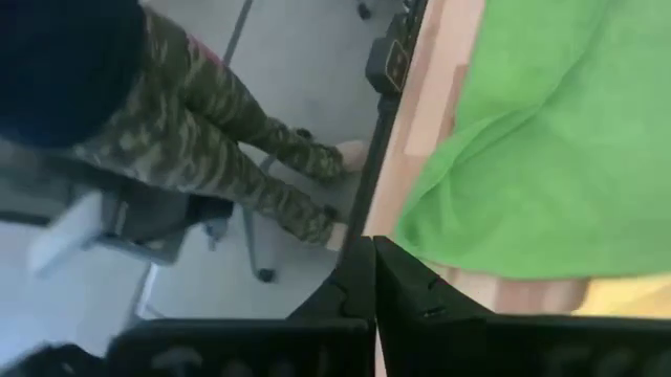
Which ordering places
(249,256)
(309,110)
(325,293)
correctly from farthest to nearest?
(309,110) > (249,256) > (325,293)

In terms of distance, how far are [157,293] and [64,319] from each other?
2.659 ft

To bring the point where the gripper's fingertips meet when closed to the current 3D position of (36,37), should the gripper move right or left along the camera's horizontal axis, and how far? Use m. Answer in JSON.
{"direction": "left", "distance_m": 0.417}

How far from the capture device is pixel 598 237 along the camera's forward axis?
0.275 meters

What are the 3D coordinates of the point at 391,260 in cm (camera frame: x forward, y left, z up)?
(8.6, -1.4, -1.8)

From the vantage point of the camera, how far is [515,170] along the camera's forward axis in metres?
0.319

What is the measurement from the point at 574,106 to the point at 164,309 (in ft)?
5.905

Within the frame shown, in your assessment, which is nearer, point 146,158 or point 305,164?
point 146,158

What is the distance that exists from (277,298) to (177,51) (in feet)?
3.216

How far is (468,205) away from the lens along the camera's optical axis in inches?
13.02

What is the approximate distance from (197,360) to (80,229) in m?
0.886

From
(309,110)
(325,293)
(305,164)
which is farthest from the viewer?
(309,110)

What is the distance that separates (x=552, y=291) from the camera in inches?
11.07

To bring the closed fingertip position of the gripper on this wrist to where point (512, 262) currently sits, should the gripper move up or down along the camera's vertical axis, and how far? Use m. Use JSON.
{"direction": "down", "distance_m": 0.045}

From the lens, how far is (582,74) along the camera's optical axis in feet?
1.026

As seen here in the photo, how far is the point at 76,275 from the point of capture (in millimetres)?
2043

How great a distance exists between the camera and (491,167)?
1.083ft

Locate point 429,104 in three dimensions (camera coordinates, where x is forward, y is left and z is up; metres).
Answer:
(0.378, -0.103, 0.096)

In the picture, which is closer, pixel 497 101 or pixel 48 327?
pixel 497 101

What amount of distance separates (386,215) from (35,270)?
836 mm

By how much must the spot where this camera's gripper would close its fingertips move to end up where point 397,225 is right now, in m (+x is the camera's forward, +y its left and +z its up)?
(0.244, -0.053, -0.018)

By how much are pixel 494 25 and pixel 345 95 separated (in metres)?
1.139

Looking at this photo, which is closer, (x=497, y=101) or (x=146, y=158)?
(x=497, y=101)

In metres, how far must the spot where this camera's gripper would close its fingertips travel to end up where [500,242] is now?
0.245

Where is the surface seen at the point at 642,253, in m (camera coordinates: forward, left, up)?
(0.257, -0.233, -0.049)

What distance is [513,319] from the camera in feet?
0.117

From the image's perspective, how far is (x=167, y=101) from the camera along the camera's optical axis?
658 millimetres
